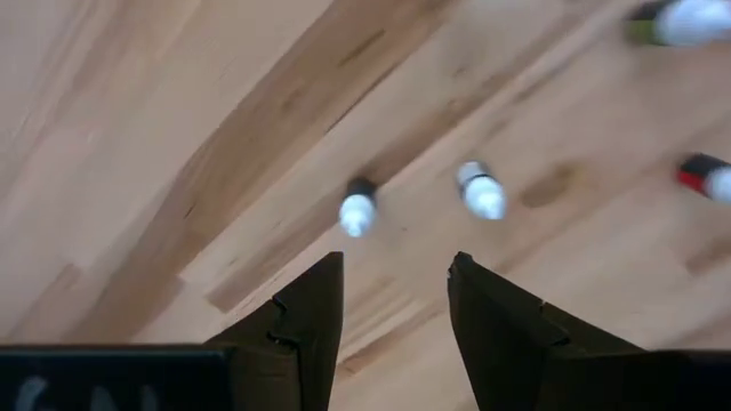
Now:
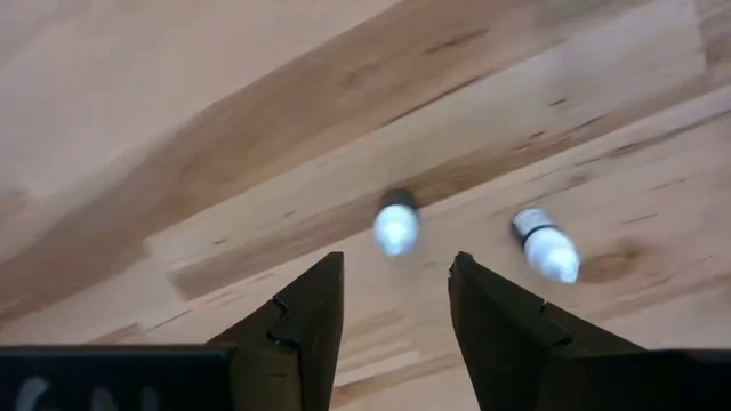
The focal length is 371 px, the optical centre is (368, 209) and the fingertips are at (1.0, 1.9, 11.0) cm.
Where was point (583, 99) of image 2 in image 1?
[477, 64]
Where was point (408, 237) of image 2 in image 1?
[364, 219]
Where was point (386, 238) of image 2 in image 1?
[347, 225]
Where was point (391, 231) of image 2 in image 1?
[350, 219]
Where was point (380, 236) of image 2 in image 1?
[343, 225]
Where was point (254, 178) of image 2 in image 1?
[242, 204]
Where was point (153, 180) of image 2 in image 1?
[167, 229]
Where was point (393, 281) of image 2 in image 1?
[378, 252]
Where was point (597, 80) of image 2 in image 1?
[484, 44]
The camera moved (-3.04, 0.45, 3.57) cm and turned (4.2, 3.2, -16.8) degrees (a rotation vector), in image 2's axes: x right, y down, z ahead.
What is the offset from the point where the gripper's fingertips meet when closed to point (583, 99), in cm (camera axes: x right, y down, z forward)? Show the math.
Same point in image 1: (477, 64)
Lens distortion: small
With the camera's turn undone = (477, 64) rotated by (-4.2, -3.2, 16.8) degrees = (485, 129)
Disparity in x = 485 - 583 = -98 px
Pixels from centre = 485 - 368 = 117 px
Depth = (focal length * move right - pixels from centre * move ahead) / disparity = (371 * (-3.04) - 117 * 3.57) / (-98) = (-1127.84 - 417.69) / (-98) = -1545.53 / (-98) = 15.8 cm
Right of the camera = (x - centre x) * depth / focal length = (583 - 368) * 15.8 / 371 = 9.2 cm
Down from the camera = (y - centre y) * depth / focal length = (99 - 209) * 15.8 / 371 = -4.7 cm
Offset = (right, down, depth) - fingertips = (9.2, -4.7, 15.8) - (1.0, 1.9, 11.0) = (8.2, -6.6, 4.8) cm
Would closing now pinch that exact spot? no
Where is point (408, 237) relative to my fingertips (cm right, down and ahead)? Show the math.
Same point in image 1: (364, 219)
Lens distortion: small
With the camera's turn undone = (364, 219) rotated by (-4.2, -3.2, 16.8) degrees = (337, 241)
Disparity in x = 337 - 408 = -71 px
Pixels from centre = 337 - 368 = -31 px
Depth = (focal length * move right - pixels from centre * move ahead) / disparity = (371 * (-3.04) - (-31) * 3.57) / (-71) = (-1127.84 - (-110.67)) / (-71) = -1017.17 / (-71) = 14.3 cm
Right of the camera = (x - centre x) * depth / focal length = (408 - 368) * 14.3 / 371 = 1.5 cm
Down from the camera = (y - centre y) * depth / focal length = (237 - 209) * 14.3 / 371 = 1.1 cm
Offset = (right, down, depth) - fingertips = (1.5, 1.1, 14.3) - (1.0, 1.9, 11.0) = (0.5, -0.8, 3.3) cm
Would closing now pinch that exact spot? no
